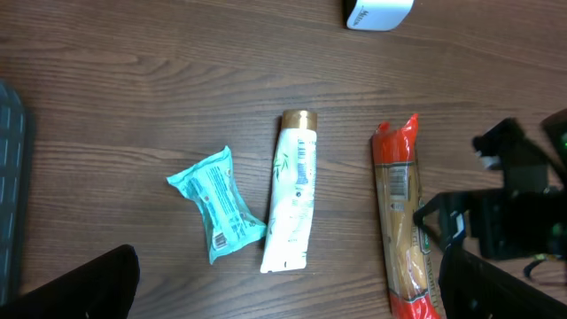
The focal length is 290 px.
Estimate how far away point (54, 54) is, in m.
0.357
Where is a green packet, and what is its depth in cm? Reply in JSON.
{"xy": [205, 182], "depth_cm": 35.1}
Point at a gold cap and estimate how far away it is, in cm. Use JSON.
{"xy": [298, 119], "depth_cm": 37.4}
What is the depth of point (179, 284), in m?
0.364
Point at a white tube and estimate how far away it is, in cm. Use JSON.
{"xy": [294, 172], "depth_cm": 36.6}
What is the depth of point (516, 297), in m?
0.066
